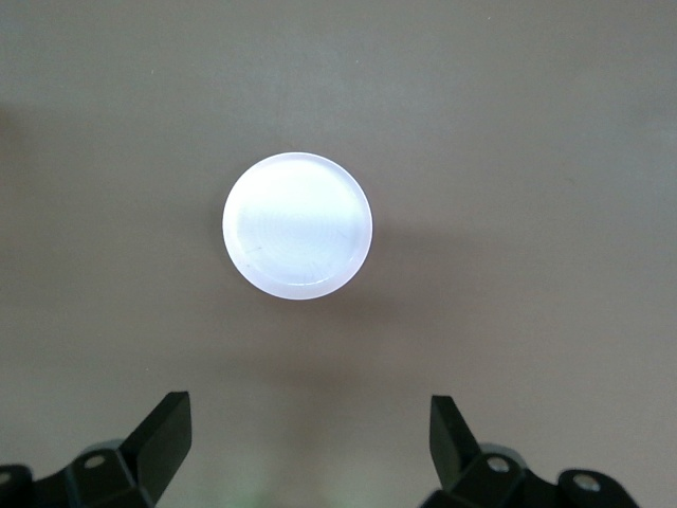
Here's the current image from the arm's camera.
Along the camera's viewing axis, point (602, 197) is 20.7 inches out.
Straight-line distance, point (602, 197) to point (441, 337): 10.9 inches.
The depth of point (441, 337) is 22.3 inches.
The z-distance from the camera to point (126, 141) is 19.6 inches.
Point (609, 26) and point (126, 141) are 23.4 inches apart.
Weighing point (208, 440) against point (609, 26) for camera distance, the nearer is point (609, 26).
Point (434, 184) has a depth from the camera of 20.4 inches.
